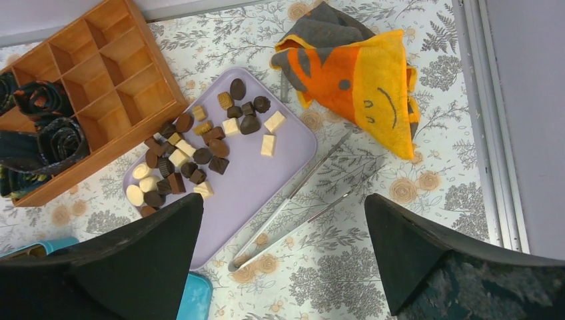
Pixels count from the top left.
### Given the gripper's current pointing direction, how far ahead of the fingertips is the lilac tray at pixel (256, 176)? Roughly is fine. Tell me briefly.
21 cm from the fingertips.

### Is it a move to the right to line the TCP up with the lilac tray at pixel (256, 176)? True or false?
False

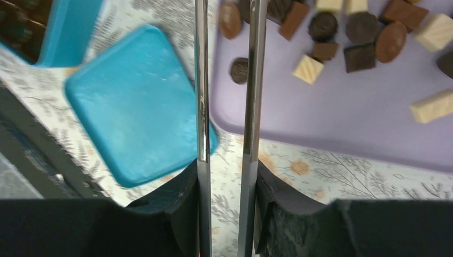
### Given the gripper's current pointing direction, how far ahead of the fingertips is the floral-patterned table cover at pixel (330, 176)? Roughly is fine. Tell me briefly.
6 cm from the fingertips.

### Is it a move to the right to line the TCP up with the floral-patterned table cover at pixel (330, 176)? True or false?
True

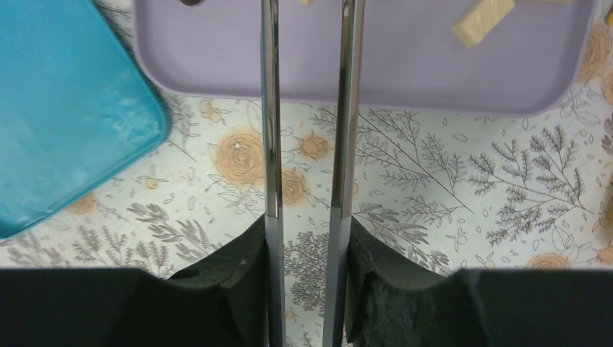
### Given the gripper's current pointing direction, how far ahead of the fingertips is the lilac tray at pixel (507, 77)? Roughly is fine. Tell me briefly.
12 cm from the fingertips.

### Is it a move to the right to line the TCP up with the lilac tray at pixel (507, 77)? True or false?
True

